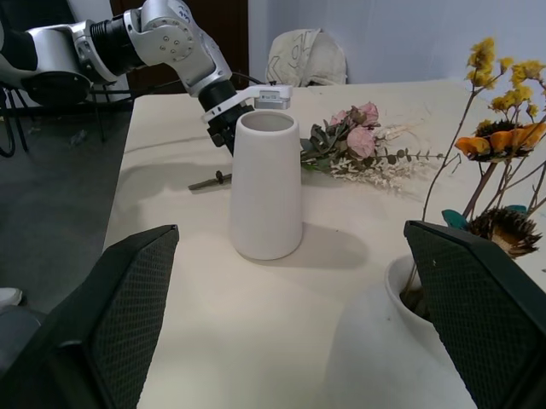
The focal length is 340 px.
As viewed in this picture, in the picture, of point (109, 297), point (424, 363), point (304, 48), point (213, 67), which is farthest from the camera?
point (304, 48)

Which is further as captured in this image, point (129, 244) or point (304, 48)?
point (304, 48)

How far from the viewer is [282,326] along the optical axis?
0.29 metres

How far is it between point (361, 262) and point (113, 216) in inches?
11.54

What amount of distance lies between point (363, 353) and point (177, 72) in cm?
36.2

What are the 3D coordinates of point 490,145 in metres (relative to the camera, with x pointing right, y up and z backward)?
(0.106, 0.027, -0.158)

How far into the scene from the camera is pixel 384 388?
0.543ft

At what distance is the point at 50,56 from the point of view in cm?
35.0

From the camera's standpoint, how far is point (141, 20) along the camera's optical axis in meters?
0.36

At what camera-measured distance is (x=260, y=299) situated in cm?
31.6

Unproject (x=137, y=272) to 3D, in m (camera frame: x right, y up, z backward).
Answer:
(-0.027, -0.015, -0.070)

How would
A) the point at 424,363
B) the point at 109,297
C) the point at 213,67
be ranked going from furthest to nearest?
the point at 213,67 > the point at 424,363 > the point at 109,297

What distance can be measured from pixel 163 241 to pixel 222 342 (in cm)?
22.2

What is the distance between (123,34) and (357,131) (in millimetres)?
301

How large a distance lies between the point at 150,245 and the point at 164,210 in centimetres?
35.7

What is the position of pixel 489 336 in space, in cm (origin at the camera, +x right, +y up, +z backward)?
(4.4, -2.7, -6.7)

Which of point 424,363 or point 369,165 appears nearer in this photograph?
point 424,363

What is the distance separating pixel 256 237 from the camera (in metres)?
0.33

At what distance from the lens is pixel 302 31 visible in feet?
4.69

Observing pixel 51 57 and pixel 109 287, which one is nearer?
pixel 109 287

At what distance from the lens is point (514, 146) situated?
0.493 feet

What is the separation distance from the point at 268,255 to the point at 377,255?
12.2 cm

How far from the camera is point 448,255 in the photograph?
0.265 ft
